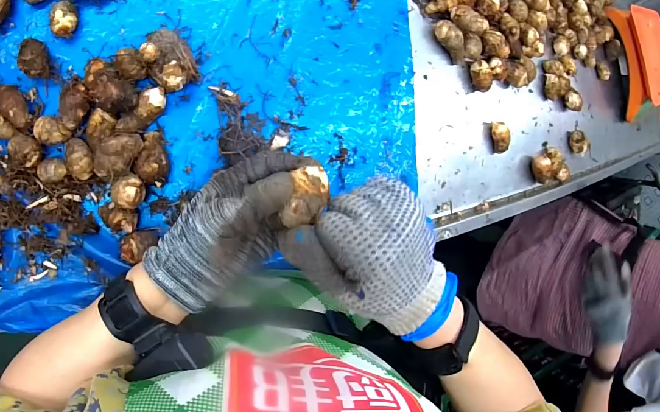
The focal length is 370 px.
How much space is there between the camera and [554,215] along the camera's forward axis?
885mm

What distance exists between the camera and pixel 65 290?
0.369m

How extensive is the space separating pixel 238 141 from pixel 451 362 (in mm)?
311

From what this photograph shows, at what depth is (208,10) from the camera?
0.393 meters

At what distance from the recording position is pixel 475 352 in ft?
0.906

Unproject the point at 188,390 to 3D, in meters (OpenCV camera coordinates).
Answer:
(-0.076, 0.107, 0.183)

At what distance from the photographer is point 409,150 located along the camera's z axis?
0.506m

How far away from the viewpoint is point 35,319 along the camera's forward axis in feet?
1.134

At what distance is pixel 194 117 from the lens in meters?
0.415

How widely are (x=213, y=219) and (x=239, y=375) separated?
0.330ft

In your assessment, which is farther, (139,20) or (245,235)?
(139,20)

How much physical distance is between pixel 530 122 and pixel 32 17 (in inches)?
31.00

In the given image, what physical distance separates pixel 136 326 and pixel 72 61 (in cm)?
33.9

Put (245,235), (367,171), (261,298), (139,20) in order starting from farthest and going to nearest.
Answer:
1. (367,171)
2. (139,20)
3. (261,298)
4. (245,235)

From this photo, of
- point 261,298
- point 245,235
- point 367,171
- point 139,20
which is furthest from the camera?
point 367,171

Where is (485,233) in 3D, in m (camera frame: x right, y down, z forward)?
(0.638, 0.111, 1.424)

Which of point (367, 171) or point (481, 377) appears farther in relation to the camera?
point (367, 171)

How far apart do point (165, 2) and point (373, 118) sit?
30.5cm

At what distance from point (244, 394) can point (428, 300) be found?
0.139 meters

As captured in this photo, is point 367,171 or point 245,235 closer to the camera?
point 245,235

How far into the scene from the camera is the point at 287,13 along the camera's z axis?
0.428 metres

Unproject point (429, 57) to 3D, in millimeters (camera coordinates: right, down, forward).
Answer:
(154, -213, 504)

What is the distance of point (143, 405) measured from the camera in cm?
16.8
